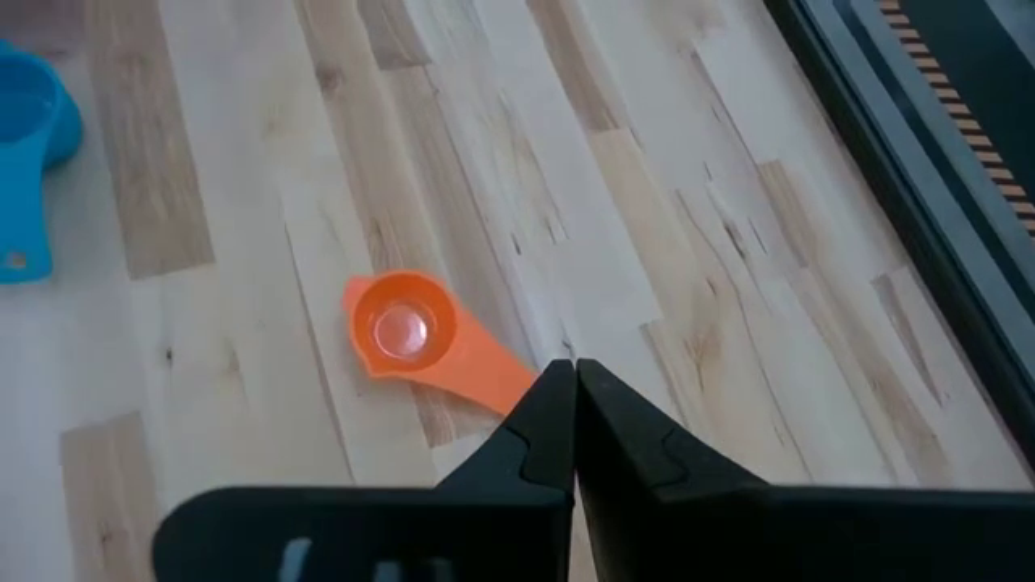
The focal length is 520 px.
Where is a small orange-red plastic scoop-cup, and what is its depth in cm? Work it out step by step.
Pixel: (422, 341)
Endpoints: (344, 310), (517, 359)
Apparent size = √((517 - 344)² + (359 - 310)²) = 180 px
Physical size ≈ 10.2 cm
Depth = focal length · physical size / apparent size = 520 · 10.2 / 180 = 29.5 cm
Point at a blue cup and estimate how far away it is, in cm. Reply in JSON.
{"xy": [41, 123], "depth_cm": 31.2}
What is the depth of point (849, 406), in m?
0.36
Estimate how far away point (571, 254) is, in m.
0.36
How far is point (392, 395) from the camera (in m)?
0.31
